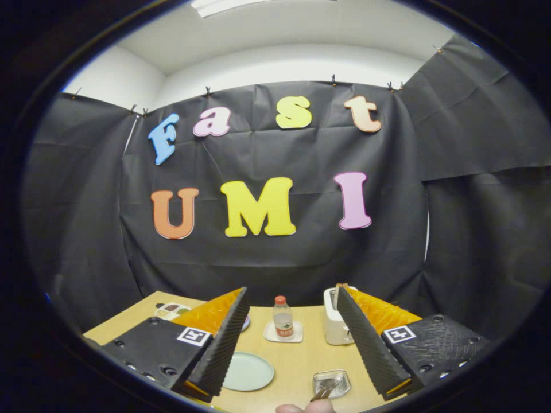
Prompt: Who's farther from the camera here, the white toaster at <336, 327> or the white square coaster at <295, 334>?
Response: white square coaster

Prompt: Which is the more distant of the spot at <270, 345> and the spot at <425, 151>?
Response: spot at <425, 151>

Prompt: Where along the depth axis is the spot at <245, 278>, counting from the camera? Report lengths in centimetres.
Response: 85.6

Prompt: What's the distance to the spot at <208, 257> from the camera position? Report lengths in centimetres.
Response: 87.3

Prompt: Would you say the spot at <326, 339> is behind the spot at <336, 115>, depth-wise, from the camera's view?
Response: No.

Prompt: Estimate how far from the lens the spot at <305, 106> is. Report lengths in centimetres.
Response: 90.2

